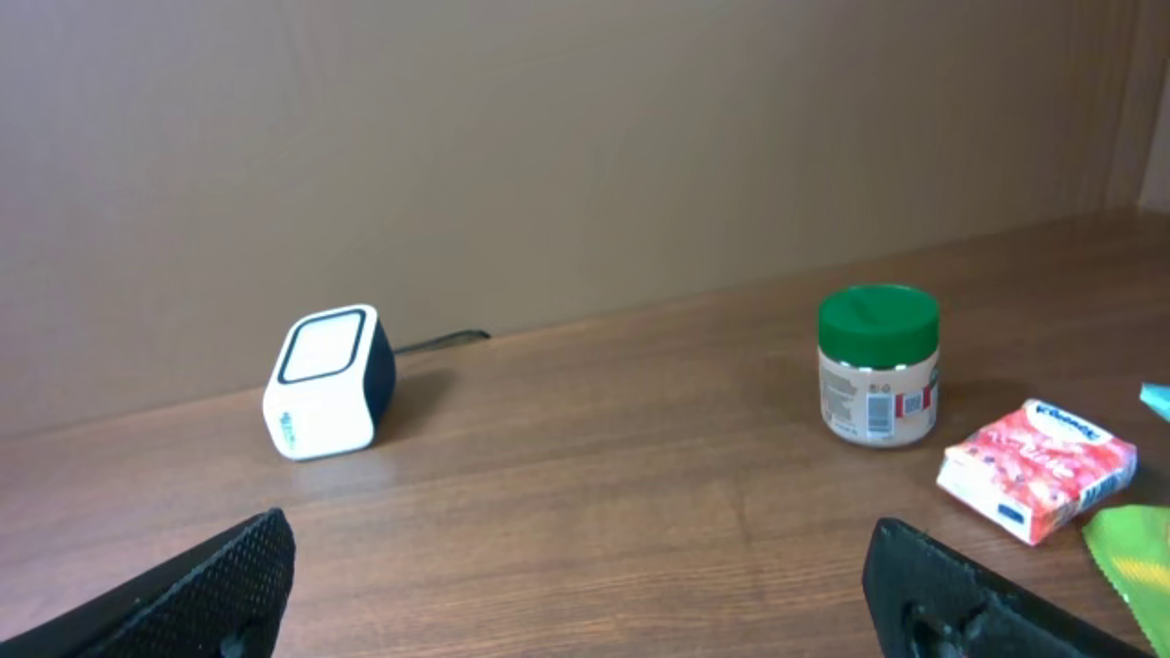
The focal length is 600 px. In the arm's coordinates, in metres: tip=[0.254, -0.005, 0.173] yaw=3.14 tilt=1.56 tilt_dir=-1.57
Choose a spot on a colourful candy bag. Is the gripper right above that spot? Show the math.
Colourful candy bag: pixel (1127, 530)
Where the gripper would land: below the picture
Error right in the picture ≈ 0.213 m
Error up in the picture ≈ 0.129 m
Picture right, in the arm's axes = (cos(yaw), sin(yaw)) = (cos(3.14), sin(3.14)) = (-1.000, 0.002)
Picture up, in the arm's axes = (-sin(yaw), cos(yaw)) = (-0.002, -1.000)
Move = error right · picture right + error up · picture up = 0.213 · (-1.000, 0.002) + 0.129 · (-0.002, -1.000) = (-0.213, -0.129) m
Goal = tip + move = (0.254, -0.005) + (-0.213, -0.129) = (0.041, -0.134) m
Length of the move = √((-0.213)² + (-0.129)²) = 0.249 m
Lined up (within 0.02 m)? 0.249 ≥ 0.02, so no
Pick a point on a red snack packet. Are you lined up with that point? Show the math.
Red snack packet: pixel (1033, 468)
Where the gripper would land: below the picture
Error right in the picture ≈ 0.194 m
Error up in the picture ≈ 0.161 m
Picture right, in the arm's axes = (cos(yaw), sin(yaw)) = (cos(3.14), sin(3.14)) = (-1.000, 0.002)
Picture up, in the arm's axes = (-sin(yaw), cos(yaw)) = (-0.002, -1.000)
Move = error right · picture right + error up · picture up = 0.194 · (-1.000, 0.002) + 0.161 · (-0.002, -1.000) = (-0.194, -0.161) m
Goal = tip + move = (0.254, -0.005) + (-0.194, -0.161) = (0.060, -0.166) m
Length of the move = √((-0.194)² + (-0.161)²) = 0.252 m
Lined up (within 0.02 m)? 0.252 ≥ 0.02, so no
